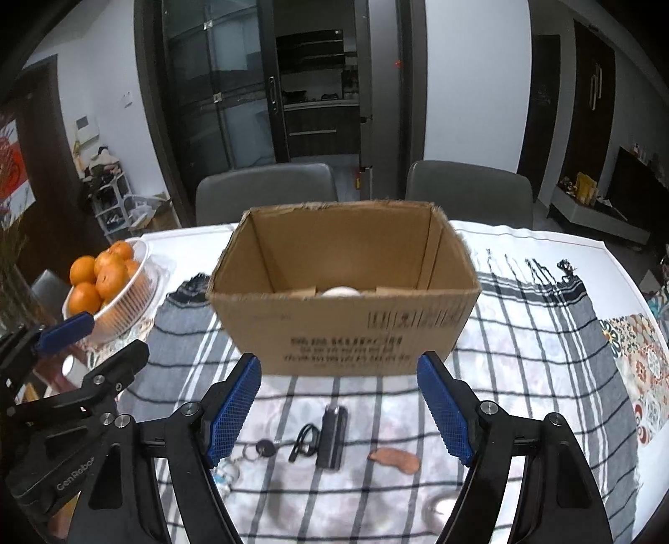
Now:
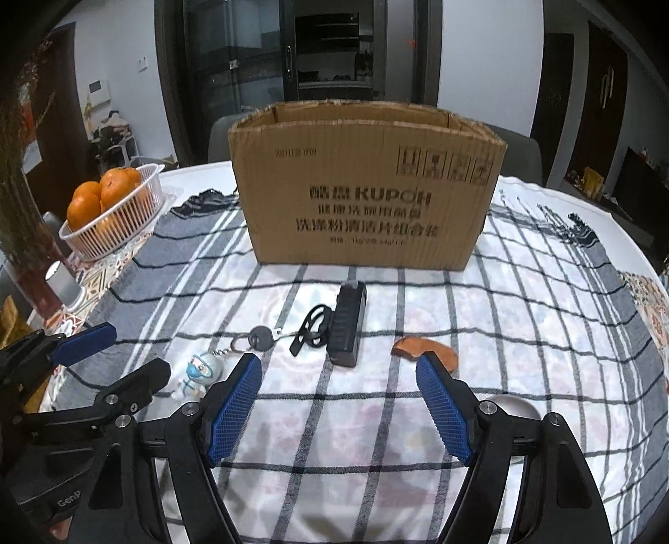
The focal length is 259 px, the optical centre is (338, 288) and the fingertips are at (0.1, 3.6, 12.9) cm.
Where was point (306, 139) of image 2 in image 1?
[280, 310]
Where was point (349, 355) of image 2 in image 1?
[334, 464]
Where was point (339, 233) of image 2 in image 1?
[321, 362]
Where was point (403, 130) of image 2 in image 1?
[372, 302]
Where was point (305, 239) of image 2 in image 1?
[293, 364]
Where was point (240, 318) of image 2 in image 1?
[247, 429]
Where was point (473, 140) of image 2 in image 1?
[444, 297]
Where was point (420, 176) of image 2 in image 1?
[391, 328]
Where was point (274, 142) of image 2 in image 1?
[252, 311]
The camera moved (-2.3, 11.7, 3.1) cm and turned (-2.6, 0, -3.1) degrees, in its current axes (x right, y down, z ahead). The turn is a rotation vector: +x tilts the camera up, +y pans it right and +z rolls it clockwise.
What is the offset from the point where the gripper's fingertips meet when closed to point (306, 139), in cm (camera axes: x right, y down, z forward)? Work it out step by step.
Same point in image 1: (280, 310)
Lens distortion: too large to triangulate
Depth by eye ≈ 17.0 cm
Right of the camera ≈ -2.4 cm
Down from the camera ≈ -11.1 cm
Offset = (right, down, depth) − fingertips = (-2.4, -11.1, 17.0) − (0.1, 3.6, 12.9) = (-2.5, -14.7, 4.1) cm
Would closing now pinch that exact spot? no
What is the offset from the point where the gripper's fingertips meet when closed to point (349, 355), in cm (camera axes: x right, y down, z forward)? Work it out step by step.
Same point in image 1: (334, 464)
Lens distortion: too large to triangulate
Depth by eye ≈ 18.1 cm
Right of the camera = (x − centre x) × depth / focal length = (349 − 338) × 18.1 / 259 = 0.8 cm
Down from the camera = (y − centre y) × depth / focal length = (355 − 288) × 18.1 / 259 = 4.7 cm
Offset = (right, down, depth) − fingertips = (0.8, 4.7, 18.1) − (0.1, 3.6, 12.9) = (0.7, 1.1, 5.2) cm
Would closing now pinch that exact spot? no
